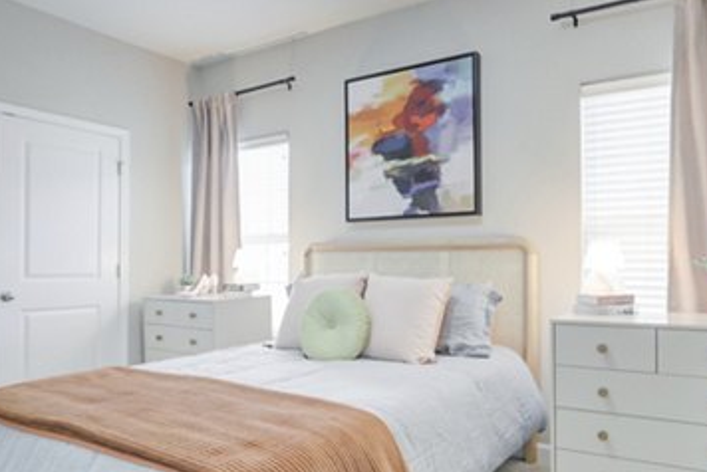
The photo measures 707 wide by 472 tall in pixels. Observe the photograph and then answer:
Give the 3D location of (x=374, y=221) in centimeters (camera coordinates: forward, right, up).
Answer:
(350, 15, 9)

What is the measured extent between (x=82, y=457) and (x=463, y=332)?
5.42 feet

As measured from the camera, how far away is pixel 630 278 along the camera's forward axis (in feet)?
8.55

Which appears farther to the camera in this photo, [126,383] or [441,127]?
[441,127]

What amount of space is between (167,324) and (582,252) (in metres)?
2.68

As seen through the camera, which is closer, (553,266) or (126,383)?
(126,383)

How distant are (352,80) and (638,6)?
1.68m

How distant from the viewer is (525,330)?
2.80 meters

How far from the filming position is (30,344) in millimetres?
3600

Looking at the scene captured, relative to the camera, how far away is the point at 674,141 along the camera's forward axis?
2394 mm

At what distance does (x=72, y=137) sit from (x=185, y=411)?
277 cm

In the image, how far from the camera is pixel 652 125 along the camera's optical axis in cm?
258

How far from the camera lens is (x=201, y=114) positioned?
14.5 ft

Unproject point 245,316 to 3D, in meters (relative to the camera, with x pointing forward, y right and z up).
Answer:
(3.71, -0.69, -0.53)

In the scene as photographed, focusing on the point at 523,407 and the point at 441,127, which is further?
the point at 441,127

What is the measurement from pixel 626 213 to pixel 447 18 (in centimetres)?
152

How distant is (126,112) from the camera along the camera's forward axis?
4152 mm

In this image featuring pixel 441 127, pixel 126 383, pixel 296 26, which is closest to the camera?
pixel 126 383

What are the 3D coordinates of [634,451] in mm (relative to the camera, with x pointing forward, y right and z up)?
(1950, 1056, -809)

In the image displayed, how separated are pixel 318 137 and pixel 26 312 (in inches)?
82.2

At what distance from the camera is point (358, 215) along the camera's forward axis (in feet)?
11.6

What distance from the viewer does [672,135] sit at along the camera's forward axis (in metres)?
2.41

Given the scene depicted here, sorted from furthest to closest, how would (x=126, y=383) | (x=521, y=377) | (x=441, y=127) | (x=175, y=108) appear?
(x=175, y=108), (x=441, y=127), (x=521, y=377), (x=126, y=383)
